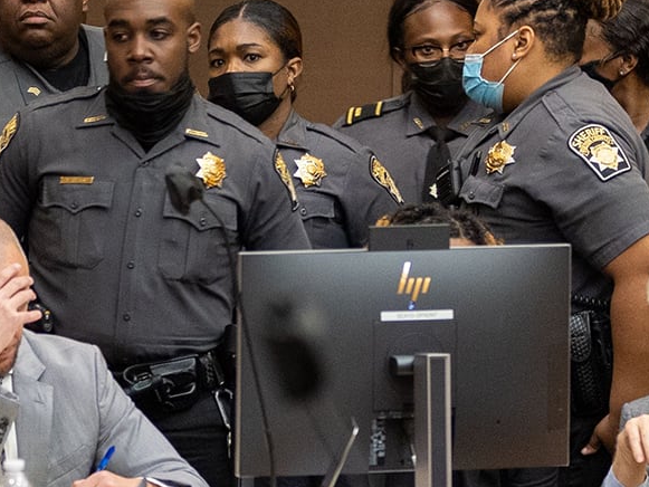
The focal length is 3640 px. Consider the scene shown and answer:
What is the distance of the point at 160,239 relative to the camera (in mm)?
7414

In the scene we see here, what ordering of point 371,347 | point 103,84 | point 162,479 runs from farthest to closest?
point 103,84 → point 162,479 → point 371,347

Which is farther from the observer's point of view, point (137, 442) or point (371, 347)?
point (137, 442)

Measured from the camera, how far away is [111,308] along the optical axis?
7.45 m

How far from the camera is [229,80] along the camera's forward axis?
9.21m

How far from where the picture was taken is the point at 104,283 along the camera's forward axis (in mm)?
7458

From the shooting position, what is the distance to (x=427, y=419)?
209 inches

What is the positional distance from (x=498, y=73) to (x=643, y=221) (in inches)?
22.0

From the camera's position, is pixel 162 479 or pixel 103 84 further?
pixel 103 84

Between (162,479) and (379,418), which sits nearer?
(379,418)

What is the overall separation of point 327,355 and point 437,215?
5.82 feet

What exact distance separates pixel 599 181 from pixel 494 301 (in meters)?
1.88

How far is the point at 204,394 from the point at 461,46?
255cm

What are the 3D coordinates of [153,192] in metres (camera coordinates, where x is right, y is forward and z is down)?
(-0.35, 7.46, -0.10)

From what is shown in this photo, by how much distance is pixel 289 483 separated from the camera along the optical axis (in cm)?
799

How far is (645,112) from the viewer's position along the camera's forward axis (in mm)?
9017

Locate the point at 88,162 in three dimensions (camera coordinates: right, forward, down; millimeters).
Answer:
(-487, 7531, -168)

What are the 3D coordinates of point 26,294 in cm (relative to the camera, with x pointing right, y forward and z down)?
(-53, 648, 9)

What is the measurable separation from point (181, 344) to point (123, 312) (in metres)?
0.14

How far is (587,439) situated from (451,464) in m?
2.31

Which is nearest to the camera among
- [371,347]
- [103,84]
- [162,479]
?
[371,347]

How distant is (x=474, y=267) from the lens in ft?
17.8

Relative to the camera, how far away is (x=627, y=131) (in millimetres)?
7464
